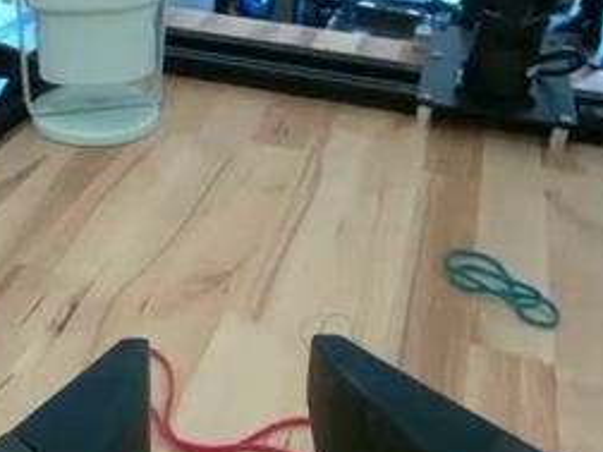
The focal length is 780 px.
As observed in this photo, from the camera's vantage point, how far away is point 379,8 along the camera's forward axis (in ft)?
9.67

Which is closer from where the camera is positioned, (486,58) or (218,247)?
(218,247)

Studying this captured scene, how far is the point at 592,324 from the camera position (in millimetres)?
475

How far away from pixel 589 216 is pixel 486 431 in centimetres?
53.5

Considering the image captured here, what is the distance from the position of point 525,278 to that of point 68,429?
462 mm

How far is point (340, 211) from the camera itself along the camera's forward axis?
549mm

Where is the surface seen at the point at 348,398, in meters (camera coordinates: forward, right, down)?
(0.090, 0.005, 0.020)

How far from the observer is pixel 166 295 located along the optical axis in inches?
17.52

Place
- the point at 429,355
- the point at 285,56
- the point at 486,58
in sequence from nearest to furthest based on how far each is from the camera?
the point at 429,355 → the point at 486,58 → the point at 285,56

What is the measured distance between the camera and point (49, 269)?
0.45 meters

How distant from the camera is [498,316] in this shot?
470 millimetres

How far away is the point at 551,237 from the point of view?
551 millimetres

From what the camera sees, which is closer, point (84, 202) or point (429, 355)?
point (429, 355)

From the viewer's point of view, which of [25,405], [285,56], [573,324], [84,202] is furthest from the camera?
[285,56]

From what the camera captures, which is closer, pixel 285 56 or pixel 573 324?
pixel 573 324

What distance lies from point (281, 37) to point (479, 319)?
0.44 m

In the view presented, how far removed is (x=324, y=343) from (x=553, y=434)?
1.055 ft

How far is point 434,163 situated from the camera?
626 mm

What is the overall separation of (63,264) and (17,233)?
0.05 meters

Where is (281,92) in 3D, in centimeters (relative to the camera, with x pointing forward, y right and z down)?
(71.6, -2.1, -12.2)

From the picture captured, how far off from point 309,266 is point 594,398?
169mm

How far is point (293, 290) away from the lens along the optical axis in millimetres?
464

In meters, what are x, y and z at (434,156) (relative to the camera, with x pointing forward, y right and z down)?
(0.639, 0.101, -0.054)
